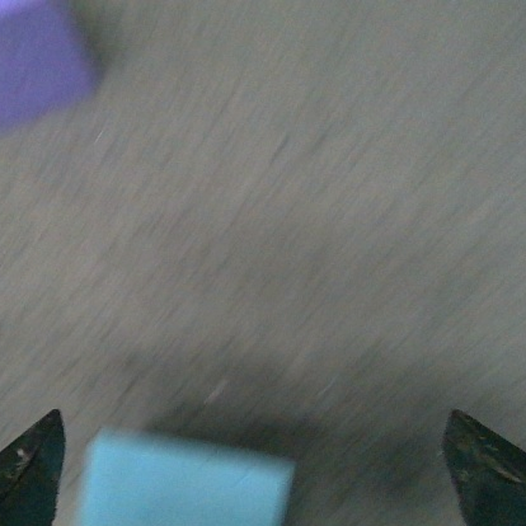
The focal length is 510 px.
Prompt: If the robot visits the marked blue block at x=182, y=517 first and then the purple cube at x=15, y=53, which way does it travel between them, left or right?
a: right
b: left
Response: b

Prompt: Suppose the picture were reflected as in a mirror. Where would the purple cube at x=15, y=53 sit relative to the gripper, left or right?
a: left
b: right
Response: b

